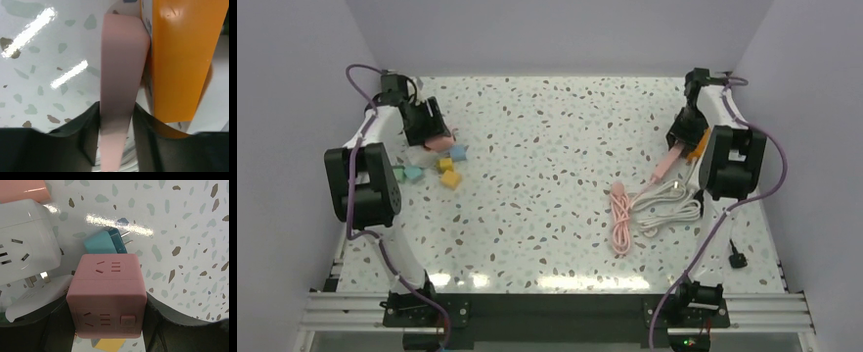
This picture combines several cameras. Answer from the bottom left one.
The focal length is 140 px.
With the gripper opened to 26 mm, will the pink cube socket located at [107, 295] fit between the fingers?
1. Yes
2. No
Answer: 2
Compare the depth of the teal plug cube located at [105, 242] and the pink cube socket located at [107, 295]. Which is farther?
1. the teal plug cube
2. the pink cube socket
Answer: 1
